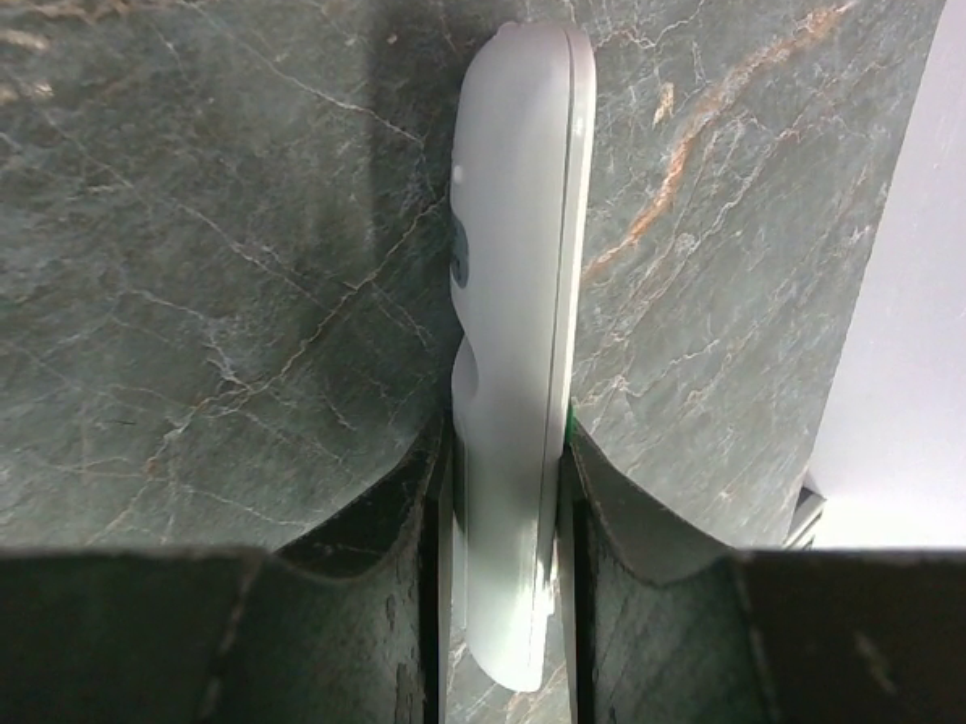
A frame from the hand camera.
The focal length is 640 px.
Input: If I wanted my jaws lined up with the slim white plastic remote control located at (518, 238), how far would I slide sideways (cm)? Reply in plain English.
Output: Looks like 0.3cm right.
Input: Give me the depth of the slim white plastic remote control. Measure in cm. Reply in plain English.
Output: It's roughly 9.9cm from the lens.
